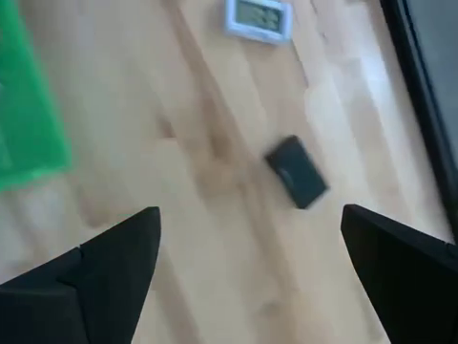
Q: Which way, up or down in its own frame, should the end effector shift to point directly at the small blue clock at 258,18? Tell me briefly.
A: You'd move up.
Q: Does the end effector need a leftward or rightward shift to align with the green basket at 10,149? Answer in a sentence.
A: Compared with the jaws, the green basket at 10,149 is off to the left.
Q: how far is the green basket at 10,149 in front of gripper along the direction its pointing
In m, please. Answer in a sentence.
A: Counting only the direction the gripper points, the green basket at 10,149 is ahead of the jaw tips by 0.111 m.
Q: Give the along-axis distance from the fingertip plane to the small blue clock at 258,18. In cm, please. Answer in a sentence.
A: The forward distance from the fingertips along the gripper's pointing direction to the small blue clock at 258,18 is 20.9 cm.
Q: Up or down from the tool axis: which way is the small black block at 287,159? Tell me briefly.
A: It's down in the gripper's frame.
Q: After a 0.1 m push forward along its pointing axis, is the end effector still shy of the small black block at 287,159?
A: Yes.
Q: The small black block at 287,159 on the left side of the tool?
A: No.
